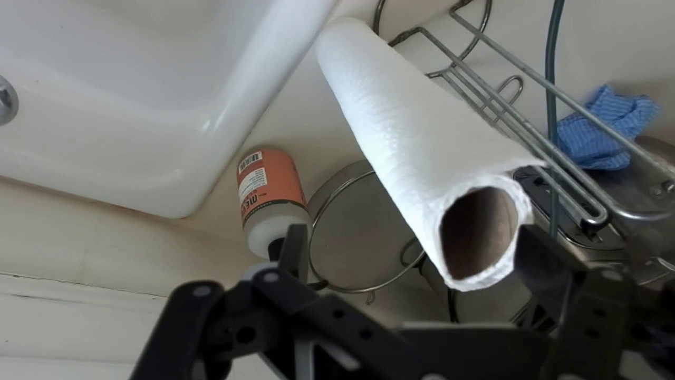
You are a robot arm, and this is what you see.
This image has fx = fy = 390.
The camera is 36.3 cm above the work surface.
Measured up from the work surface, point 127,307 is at 9.4 cm.
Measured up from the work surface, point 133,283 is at 7.2 cm.
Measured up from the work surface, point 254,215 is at 9.9 cm.
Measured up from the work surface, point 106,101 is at 0.0 cm.
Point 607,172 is 4.6 cm above the work surface.
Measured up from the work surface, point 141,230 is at 1.9 cm.
